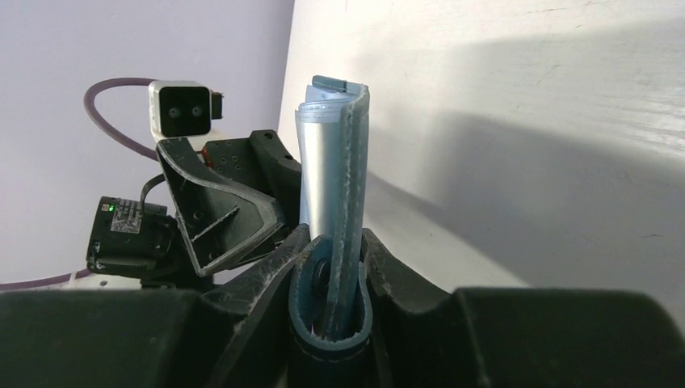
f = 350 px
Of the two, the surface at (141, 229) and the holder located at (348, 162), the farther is the surface at (141, 229).
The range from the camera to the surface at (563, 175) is 15.1 cm.
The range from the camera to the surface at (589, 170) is 14.1 cm.
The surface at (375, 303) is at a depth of 8.6 cm.
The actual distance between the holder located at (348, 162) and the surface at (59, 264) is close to 79.7 cm.
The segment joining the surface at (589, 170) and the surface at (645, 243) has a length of 3.4 cm.
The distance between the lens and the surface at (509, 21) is 18.2 cm.
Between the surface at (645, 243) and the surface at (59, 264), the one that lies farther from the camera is the surface at (59, 264).
